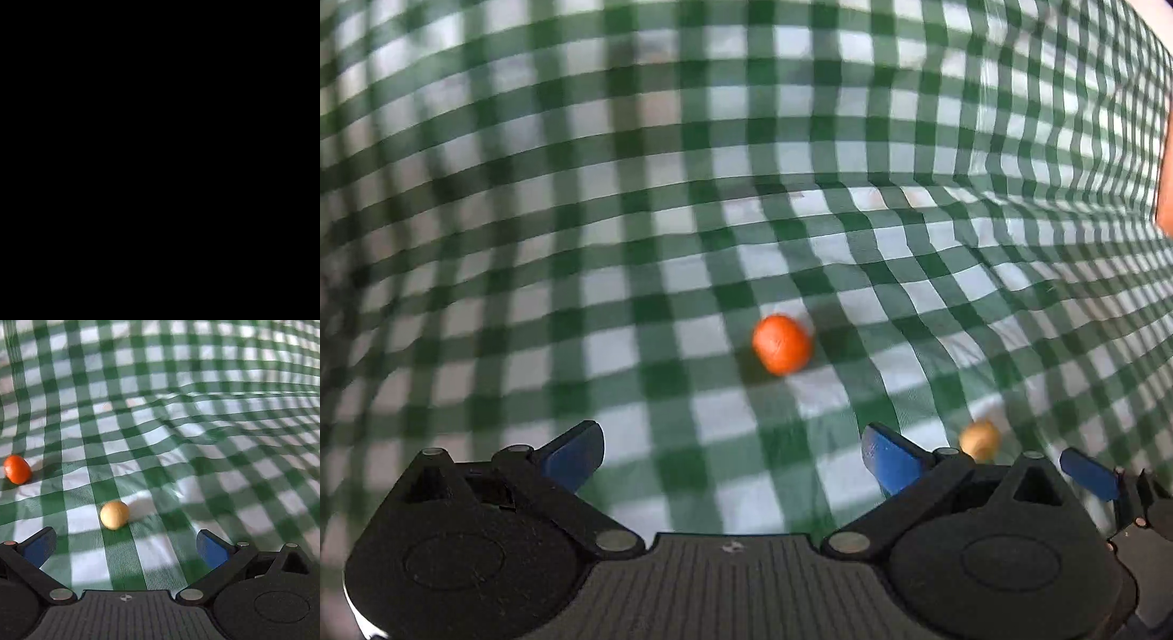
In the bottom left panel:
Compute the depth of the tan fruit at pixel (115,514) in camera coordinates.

Approximately 19.5 cm.

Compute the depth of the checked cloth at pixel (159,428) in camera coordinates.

Approximately 31.9 cm.

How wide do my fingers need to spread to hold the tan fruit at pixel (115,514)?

About 2.8 cm across.

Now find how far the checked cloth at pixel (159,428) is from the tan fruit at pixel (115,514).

17.3 cm or so.

